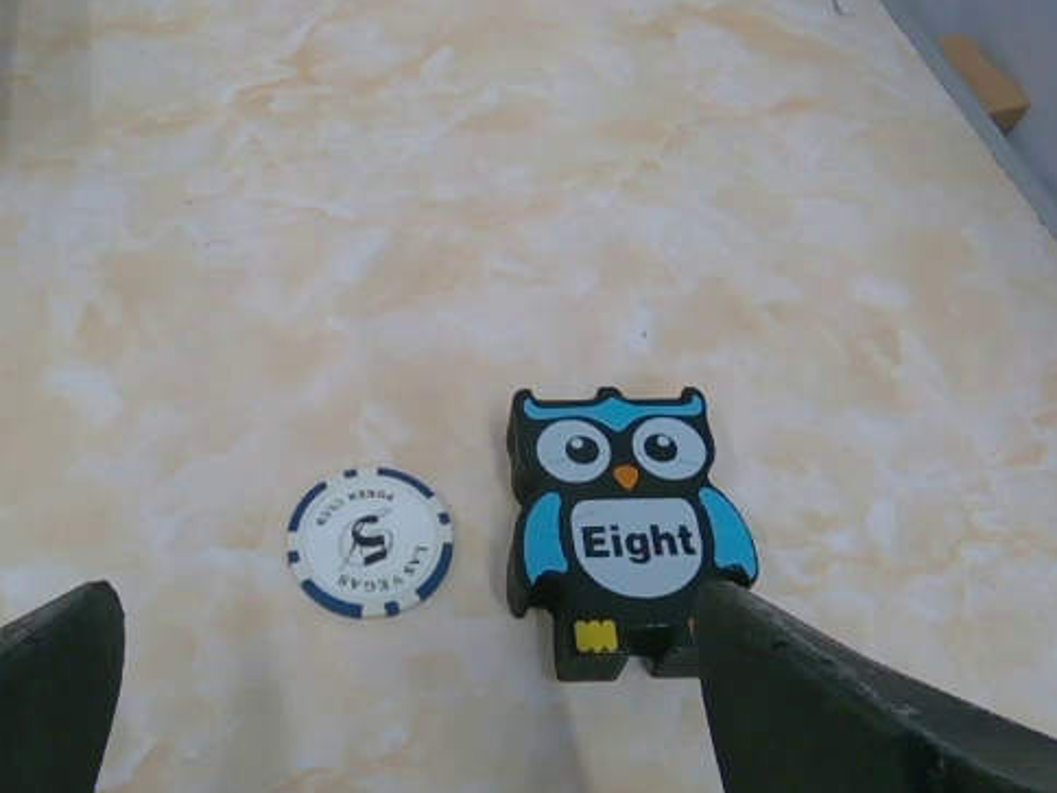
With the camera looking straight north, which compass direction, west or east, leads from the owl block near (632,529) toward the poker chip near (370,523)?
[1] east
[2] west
[2]

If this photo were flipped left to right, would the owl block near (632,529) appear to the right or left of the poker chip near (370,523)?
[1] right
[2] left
[2]

